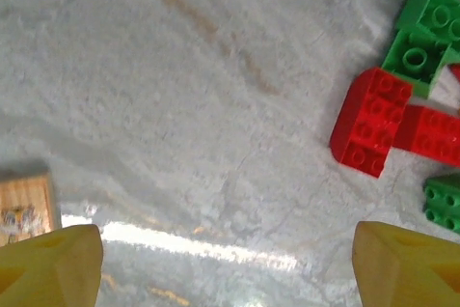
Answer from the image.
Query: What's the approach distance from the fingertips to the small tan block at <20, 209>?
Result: 7.5 centimetres
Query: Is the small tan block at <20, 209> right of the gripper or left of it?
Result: left
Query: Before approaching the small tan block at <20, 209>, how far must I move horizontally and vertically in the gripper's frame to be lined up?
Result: left by 10.1 centimetres, then down by 5.7 centimetres
